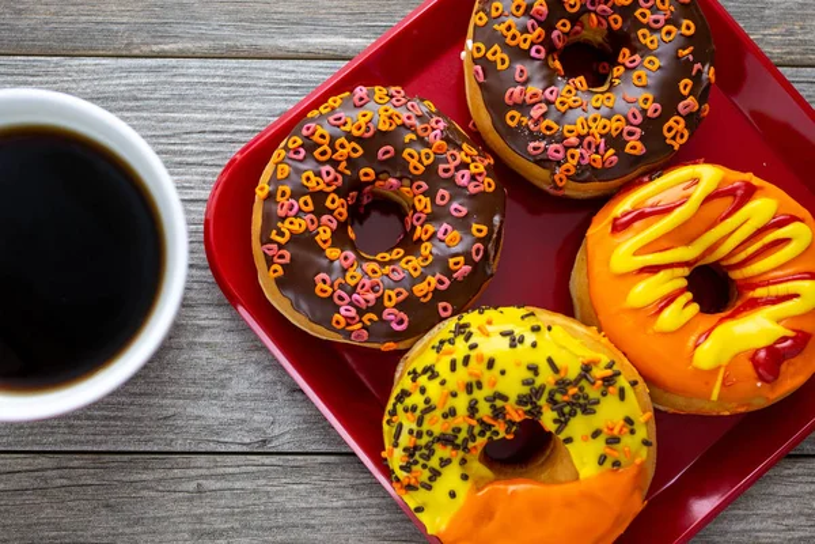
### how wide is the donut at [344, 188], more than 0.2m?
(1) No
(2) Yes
(1) No

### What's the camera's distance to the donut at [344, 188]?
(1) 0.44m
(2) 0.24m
(1) 0.44m

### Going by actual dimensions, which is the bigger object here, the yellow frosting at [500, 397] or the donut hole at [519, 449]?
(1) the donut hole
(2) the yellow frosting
(2) the yellow frosting

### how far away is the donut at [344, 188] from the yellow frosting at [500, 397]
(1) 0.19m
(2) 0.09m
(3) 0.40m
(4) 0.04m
(2) 0.09m

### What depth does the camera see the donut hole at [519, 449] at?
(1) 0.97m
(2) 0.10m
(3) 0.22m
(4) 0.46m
(4) 0.46m

